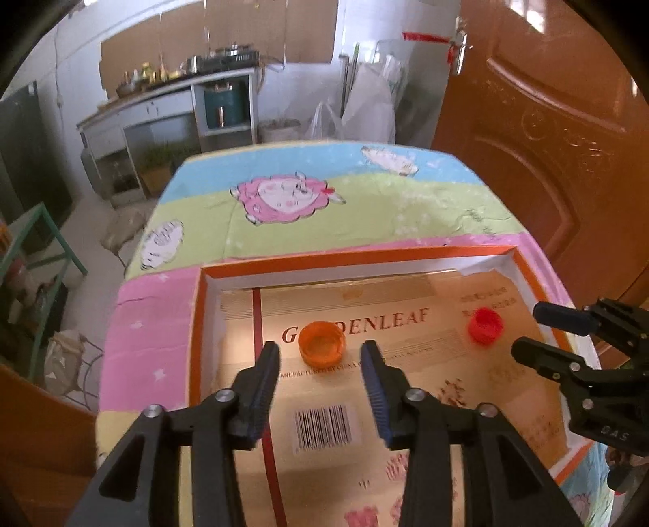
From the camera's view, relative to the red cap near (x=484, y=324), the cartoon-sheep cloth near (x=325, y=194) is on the left.
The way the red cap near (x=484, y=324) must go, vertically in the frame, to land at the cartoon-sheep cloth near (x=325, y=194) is up.
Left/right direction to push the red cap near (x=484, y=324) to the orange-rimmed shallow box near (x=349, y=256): left.
